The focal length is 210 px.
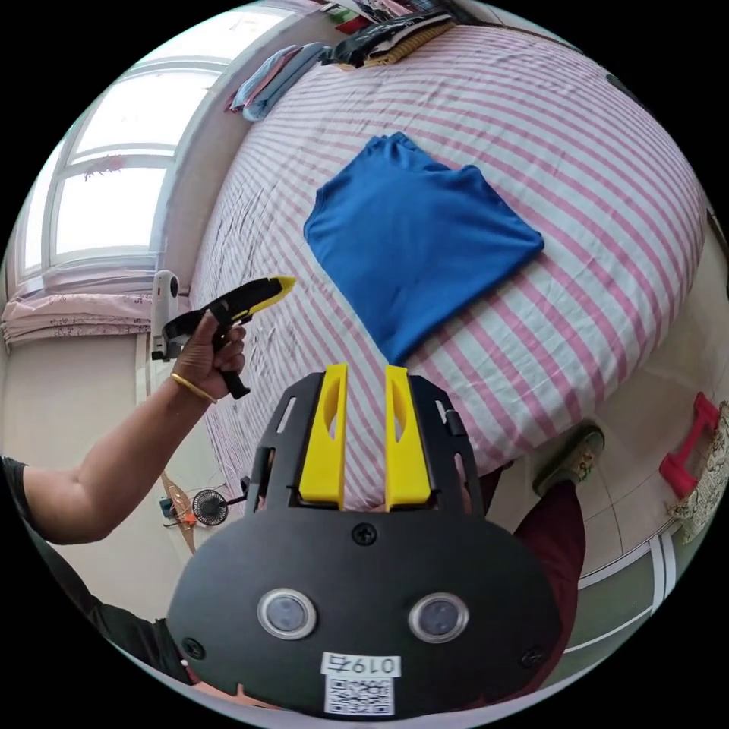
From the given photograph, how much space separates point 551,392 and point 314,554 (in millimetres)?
261

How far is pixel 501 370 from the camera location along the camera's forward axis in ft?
0.73

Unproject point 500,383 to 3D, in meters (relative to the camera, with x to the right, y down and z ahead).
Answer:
(0.157, 0.013, 0.224)

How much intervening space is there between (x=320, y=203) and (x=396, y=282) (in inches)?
10.23

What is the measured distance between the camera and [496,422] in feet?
0.75

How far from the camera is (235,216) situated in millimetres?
760

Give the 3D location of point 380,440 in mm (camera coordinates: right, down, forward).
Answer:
(23, 119, 358)

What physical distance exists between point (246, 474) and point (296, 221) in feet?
3.83

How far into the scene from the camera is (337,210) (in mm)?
338

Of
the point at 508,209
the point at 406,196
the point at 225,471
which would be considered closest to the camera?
the point at 508,209

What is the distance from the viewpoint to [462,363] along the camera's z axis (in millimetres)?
255

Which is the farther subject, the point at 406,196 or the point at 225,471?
the point at 225,471

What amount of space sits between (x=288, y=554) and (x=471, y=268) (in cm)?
29.3

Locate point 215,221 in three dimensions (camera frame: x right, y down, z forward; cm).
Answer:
(-108.0, -106.9, 106.1)

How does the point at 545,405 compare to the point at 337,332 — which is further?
the point at 337,332

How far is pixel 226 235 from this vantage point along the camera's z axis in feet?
2.81

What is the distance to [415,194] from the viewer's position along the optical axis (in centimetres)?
24.2

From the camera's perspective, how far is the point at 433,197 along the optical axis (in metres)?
0.23

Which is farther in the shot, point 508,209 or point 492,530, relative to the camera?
point 508,209

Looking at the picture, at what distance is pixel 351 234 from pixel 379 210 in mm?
65

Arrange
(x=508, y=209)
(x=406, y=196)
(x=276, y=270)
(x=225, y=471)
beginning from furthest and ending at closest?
(x=225, y=471), (x=276, y=270), (x=406, y=196), (x=508, y=209)

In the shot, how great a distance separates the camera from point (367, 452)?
38.3 cm

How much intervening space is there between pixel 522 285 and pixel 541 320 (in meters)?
0.05
